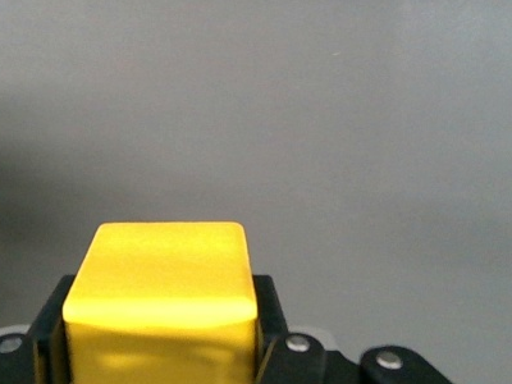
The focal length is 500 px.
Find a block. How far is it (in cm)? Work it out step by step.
Location: (161, 284)
Opposite edges: (64, 329), (261, 329)
Apparent size = 261 − 64 = 197 px
Physical size ≈ 4.9 cm
Distance = focal length × physical size / apparent size = 500 × 4.9 / 197 = 12.4 cm
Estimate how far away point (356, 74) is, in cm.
48.5
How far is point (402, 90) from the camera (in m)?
0.48
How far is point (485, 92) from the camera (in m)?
0.48
